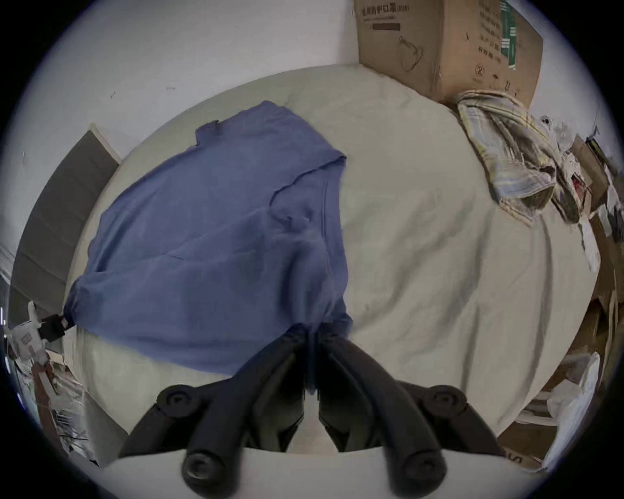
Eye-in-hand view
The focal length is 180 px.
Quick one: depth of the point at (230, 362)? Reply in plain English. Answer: Approximately 13.1 centimetres.
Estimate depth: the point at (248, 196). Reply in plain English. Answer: Its depth is about 20.2 centimetres.
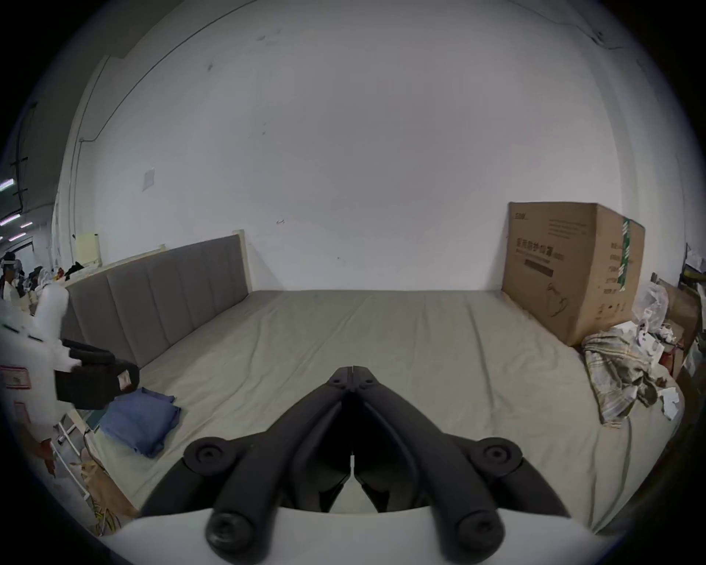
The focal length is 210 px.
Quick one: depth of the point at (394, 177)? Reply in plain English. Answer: Approximately 92.9 centimetres.
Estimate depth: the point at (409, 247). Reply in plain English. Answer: Its depth is about 102.9 centimetres.
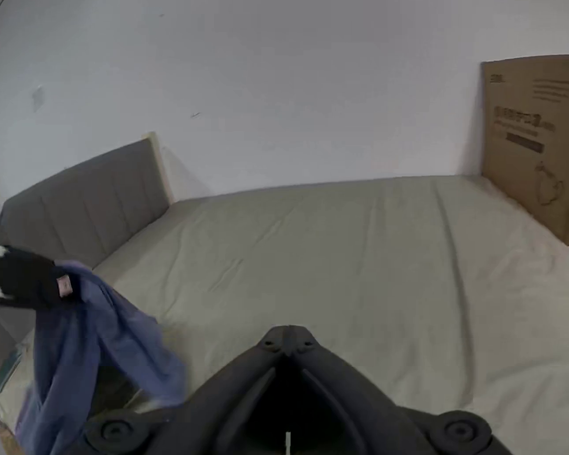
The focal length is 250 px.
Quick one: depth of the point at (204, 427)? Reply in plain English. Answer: Approximately 4.8 centimetres.
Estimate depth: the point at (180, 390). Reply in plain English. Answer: Its depth is about 29.1 centimetres.
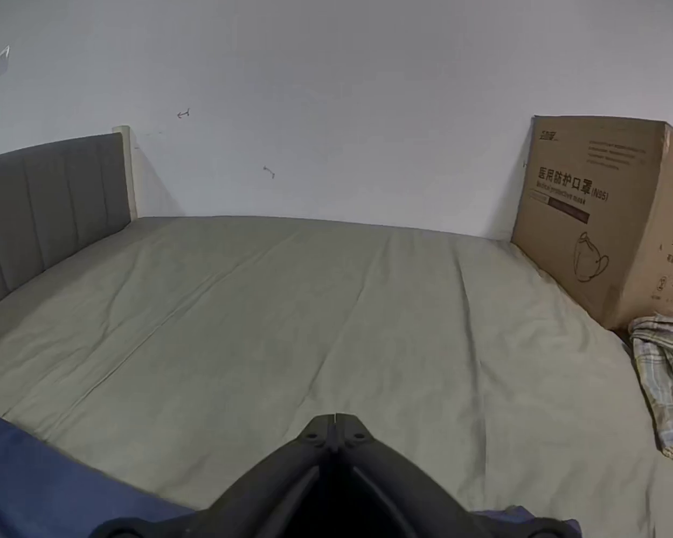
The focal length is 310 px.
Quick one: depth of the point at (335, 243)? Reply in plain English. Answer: Approximately 84.6 centimetres.
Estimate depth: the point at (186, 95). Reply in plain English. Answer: Its depth is about 90.6 centimetres.
